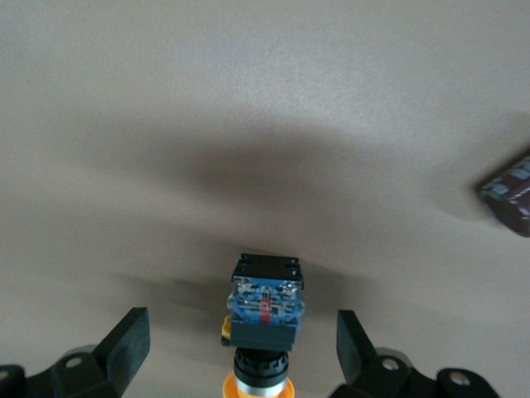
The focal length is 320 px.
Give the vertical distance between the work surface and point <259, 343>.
3.0 centimeters
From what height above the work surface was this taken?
16.5 centimeters
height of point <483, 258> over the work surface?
0.0 centimeters
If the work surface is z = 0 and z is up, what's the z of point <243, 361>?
2.7 centimeters
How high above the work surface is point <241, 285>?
2.6 centimeters
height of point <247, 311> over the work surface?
2.9 centimeters
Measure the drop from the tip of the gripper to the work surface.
2.0 centimeters
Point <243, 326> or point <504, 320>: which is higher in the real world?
point <243, 326>
